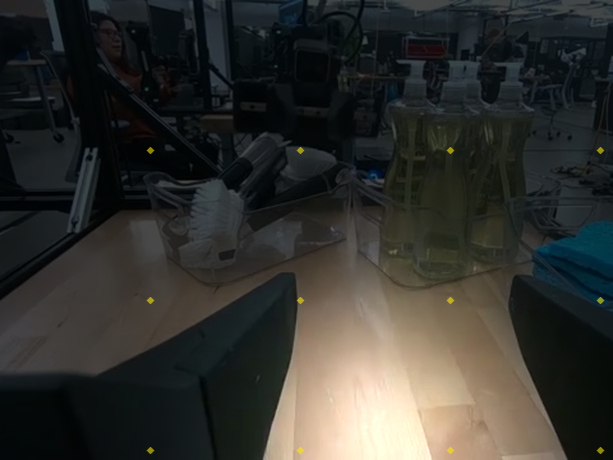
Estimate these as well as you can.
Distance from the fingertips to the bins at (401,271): forty centimetres.
